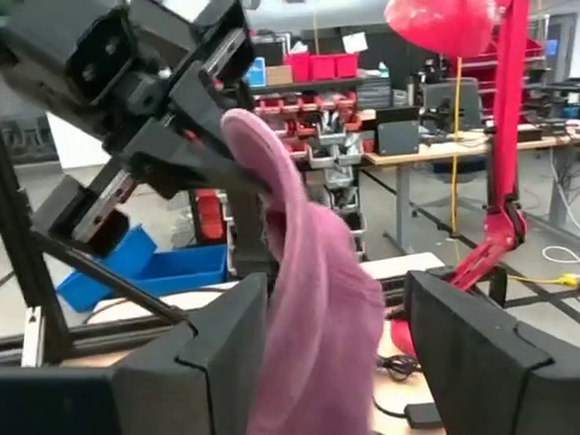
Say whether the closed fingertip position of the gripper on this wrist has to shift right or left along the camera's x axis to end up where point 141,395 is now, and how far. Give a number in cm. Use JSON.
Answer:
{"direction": "left", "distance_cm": 2.7}

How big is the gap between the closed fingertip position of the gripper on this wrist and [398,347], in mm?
543

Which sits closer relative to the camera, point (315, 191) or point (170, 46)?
point (170, 46)

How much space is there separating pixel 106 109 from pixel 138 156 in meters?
0.04

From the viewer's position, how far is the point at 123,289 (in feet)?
2.13

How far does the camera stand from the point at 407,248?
9.444 feet

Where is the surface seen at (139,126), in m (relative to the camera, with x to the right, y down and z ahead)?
(-0.087, -0.053, 0.227)

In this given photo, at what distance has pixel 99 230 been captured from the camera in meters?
0.24

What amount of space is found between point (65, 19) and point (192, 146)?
0.269 ft

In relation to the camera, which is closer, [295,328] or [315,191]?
[295,328]

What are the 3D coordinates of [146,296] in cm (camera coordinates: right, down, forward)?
(-24.4, 13.5, 66.5)

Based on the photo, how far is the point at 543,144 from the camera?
2.36 meters

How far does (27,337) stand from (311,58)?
2008mm

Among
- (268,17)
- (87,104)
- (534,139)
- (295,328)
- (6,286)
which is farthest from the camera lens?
(268,17)

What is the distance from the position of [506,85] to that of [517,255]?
269.3 cm

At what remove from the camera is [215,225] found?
9.015 ft

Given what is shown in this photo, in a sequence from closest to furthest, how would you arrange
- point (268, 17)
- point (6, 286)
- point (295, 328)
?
point (295, 328) → point (6, 286) → point (268, 17)

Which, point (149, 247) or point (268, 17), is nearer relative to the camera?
point (149, 247)

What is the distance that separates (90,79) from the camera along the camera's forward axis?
0.672ft

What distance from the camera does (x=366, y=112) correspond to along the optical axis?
94.70 inches

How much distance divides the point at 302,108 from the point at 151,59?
6.903 ft

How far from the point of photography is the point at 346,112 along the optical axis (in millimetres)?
2323

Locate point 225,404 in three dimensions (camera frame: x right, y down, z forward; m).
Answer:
(-0.011, 0.032, 0.067)

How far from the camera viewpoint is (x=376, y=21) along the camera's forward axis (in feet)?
16.06

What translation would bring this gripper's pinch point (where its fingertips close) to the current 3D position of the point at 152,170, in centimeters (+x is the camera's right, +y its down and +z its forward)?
(-9.2, -4.6, 11.8)

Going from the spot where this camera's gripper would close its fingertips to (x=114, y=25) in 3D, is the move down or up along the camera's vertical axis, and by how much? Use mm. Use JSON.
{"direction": "up", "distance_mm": 116}

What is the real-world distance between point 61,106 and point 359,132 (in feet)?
7.49
